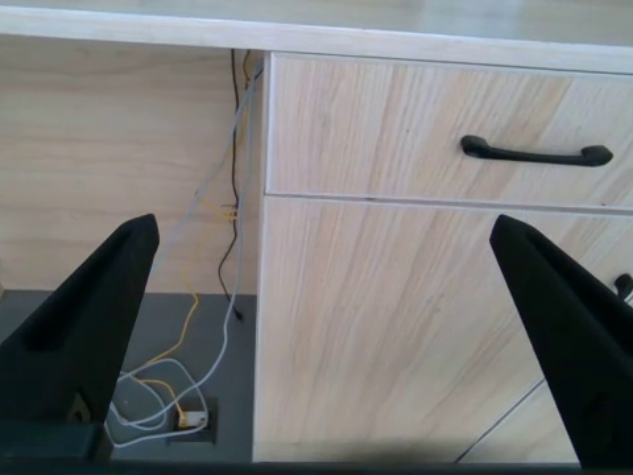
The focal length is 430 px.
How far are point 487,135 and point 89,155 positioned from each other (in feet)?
2.769

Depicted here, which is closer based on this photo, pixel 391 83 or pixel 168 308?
pixel 391 83

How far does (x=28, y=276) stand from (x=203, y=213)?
1.842ft

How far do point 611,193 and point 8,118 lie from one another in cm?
99.6

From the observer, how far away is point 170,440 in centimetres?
101.1

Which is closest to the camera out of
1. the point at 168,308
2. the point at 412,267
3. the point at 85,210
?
the point at 412,267

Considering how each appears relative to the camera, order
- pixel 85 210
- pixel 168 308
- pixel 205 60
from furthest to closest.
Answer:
1. pixel 168 308
2. pixel 85 210
3. pixel 205 60

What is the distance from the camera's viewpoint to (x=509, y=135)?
1.158 feet

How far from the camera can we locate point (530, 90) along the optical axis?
32.8cm

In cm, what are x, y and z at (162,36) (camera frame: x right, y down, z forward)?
(-9.7, -12.7, 28.3)

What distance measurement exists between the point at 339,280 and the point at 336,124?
0.619 ft

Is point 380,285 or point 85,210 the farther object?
point 85,210

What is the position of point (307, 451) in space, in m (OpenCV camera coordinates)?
(-0.015, 0.422, 0.866)

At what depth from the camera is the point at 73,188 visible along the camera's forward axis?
987mm

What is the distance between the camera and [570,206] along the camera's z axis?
41.3cm

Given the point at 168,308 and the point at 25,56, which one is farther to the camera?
the point at 168,308

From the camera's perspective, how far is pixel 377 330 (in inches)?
21.76

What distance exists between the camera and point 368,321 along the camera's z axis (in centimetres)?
53.6

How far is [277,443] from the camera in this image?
82.7cm

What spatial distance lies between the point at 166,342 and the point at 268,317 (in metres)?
0.744

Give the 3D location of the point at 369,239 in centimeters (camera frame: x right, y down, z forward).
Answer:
(5.2, 0.4, 43.1)

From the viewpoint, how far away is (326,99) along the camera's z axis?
1.056ft

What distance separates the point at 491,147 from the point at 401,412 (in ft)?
1.750
